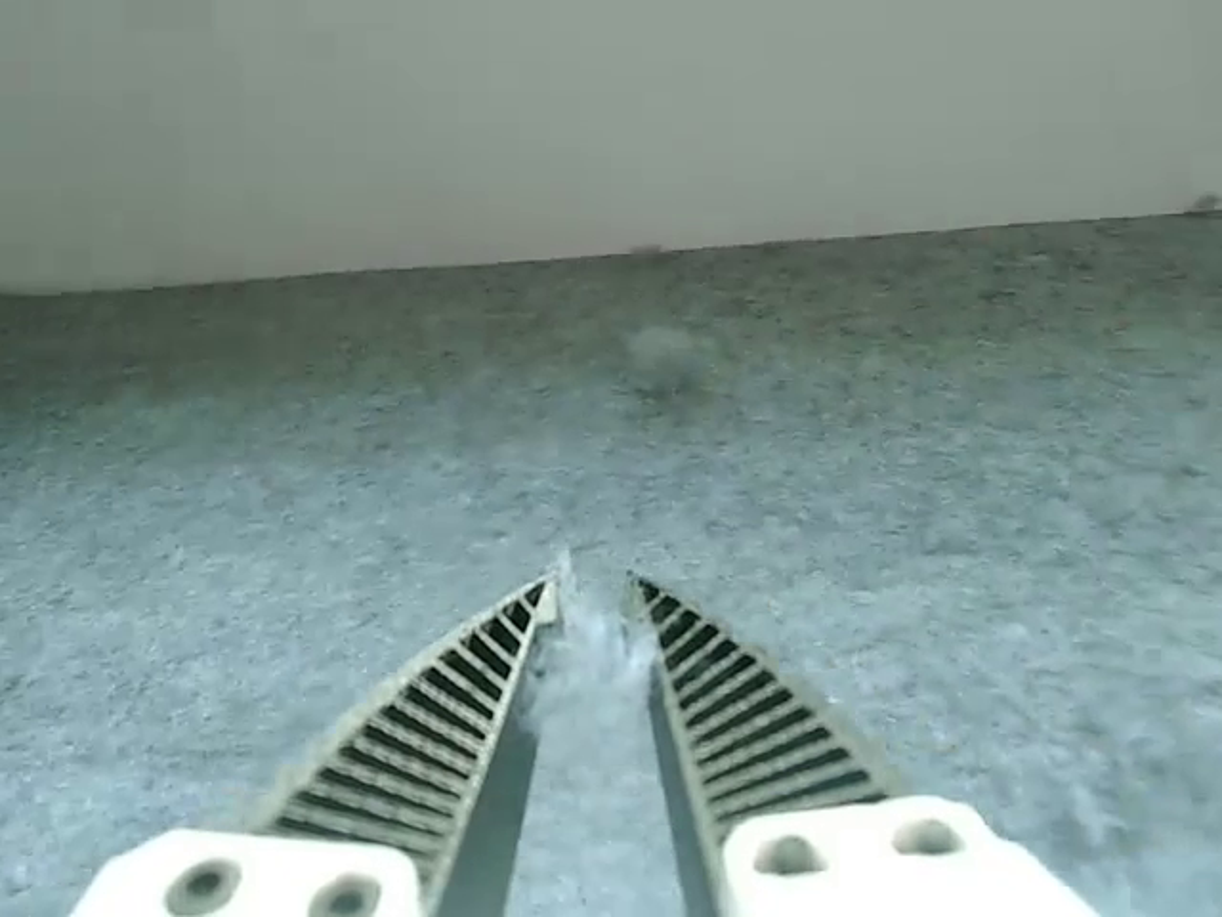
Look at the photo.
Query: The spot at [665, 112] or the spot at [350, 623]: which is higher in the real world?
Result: the spot at [665, 112]
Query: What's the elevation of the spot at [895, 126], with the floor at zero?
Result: approximately 0.053 metres
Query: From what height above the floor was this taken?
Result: approximately 0.201 metres
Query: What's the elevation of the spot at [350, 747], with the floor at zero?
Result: approximately 0.123 metres
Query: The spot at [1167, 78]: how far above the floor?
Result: approximately 0.064 metres
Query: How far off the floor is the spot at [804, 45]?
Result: approximately 0.092 metres
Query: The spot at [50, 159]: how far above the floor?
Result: approximately 0.073 metres
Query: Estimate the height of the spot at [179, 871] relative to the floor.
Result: approximately 0.134 metres
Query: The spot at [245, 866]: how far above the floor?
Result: approximately 0.132 metres
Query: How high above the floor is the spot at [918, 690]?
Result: approximately 0.000 metres
